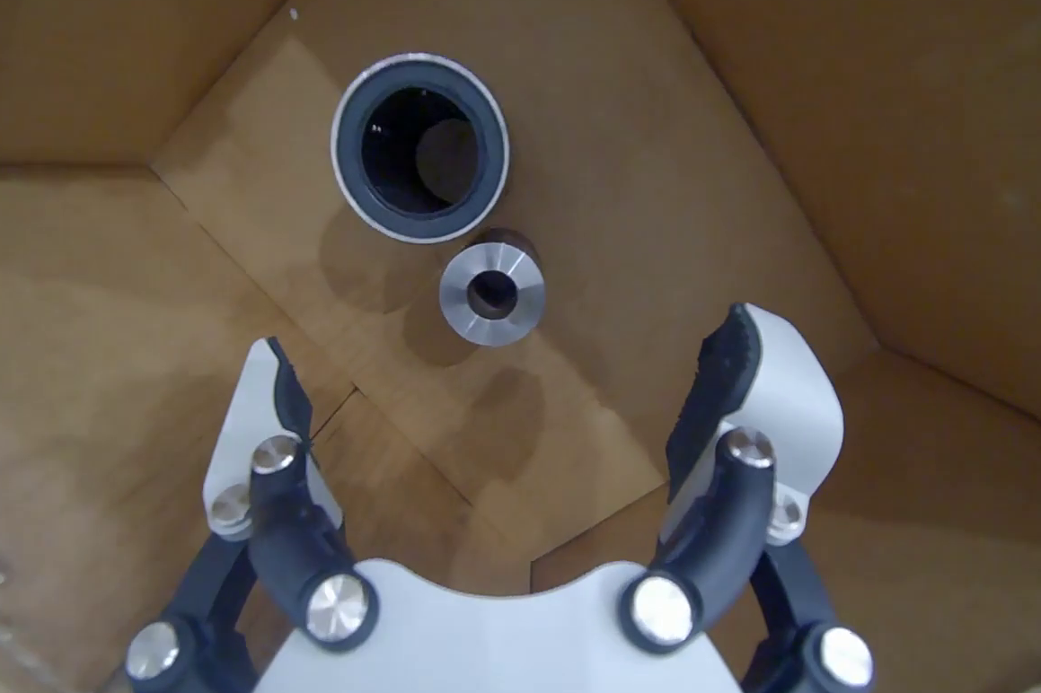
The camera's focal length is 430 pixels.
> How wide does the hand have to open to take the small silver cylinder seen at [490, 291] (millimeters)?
roughly 39 mm
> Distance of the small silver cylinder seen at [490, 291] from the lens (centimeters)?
I'd estimate 16 cm.
